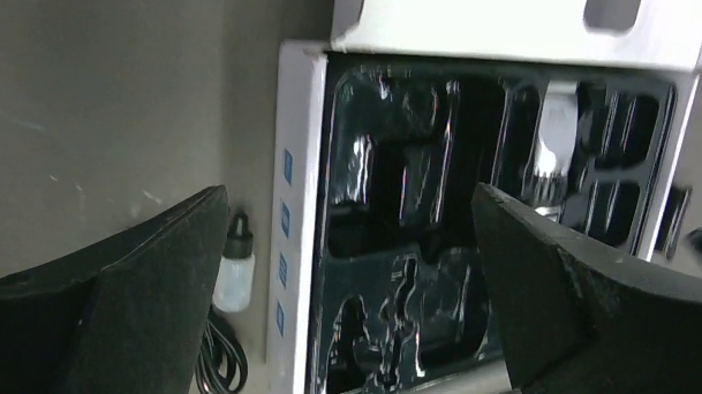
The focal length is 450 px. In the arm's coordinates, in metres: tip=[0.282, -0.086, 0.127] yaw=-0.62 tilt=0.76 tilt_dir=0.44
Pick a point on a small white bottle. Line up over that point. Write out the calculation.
Small white bottle: pixel (233, 287)
Going straight down, the gripper lands at: (289, 151)
Gap right in the image ≈ -0.026 m
Gap up in the image ≈ -0.082 m
Image right, in the arm's axes = (cos(yaw), sin(yaw)) = (cos(-0.62), sin(-0.62)) = (0.814, -0.581)
Image up, in the arm's axes = (-sin(yaw), cos(yaw)) = (0.581, 0.814)
Move = gap right × image right + gap up × image up = -0.026 × (0.814, -0.581) + (-0.082) × (0.581, 0.814) = (-0.069, -0.052) m
New position = tip + move = (0.282, -0.086) + (-0.069, -0.052) = (0.213, -0.138) m
Length of the move = √((-0.069)² + (-0.052)²) = 0.086 m
Lined up to begin with (within 0.02 m)? 0.086 ≥ 0.02, so no
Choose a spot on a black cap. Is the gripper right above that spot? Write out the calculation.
Black cap: pixel (239, 244)
Going straight down, the gripper lands at: (289, 151)
Gap right in the image ≈ -0.021 m
Gap up in the image ≈ -0.058 m
Image right, in the arm's axes = (cos(yaw), sin(yaw)) = (cos(-0.62), sin(-0.62)) = (0.814, -0.581)
Image up, in the arm's axes = (-sin(yaw), cos(yaw)) = (0.581, 0.814)
Move = gap right × image right + gap up × image up = -0.021 × (0.814, -0.581) + (-0.058) × (0.581, 0.814) = (-0.051, -0.035) m
New position = tip + move = (0.282, -0.086) + (-0.051, -0.035) = (0.231, -0.121) m
Length of the move = √((-0.051)² + (-0.035)²) = 0.062 m
Lined up (within 0.02 m)? 0.062 ≥ 0.02, so no
